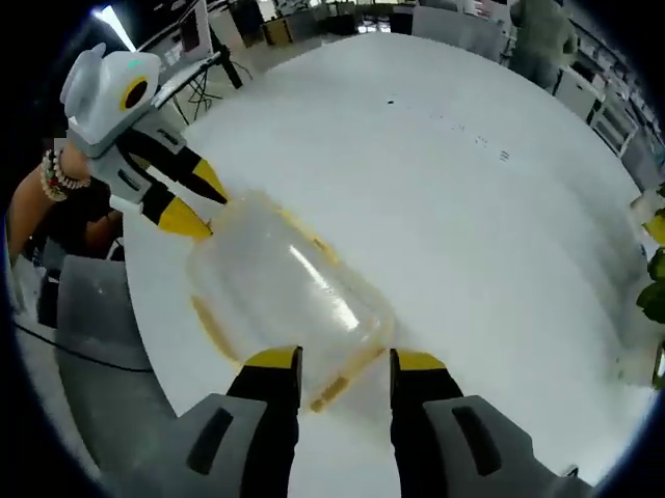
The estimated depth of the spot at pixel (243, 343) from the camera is 20.5 centimeters.
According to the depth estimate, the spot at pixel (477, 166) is 24.2 centimeters from the camera.
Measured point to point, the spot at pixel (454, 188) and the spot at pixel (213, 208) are 33.1 centimeters apart.
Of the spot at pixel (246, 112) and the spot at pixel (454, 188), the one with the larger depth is the spot at pixel (246, 112).
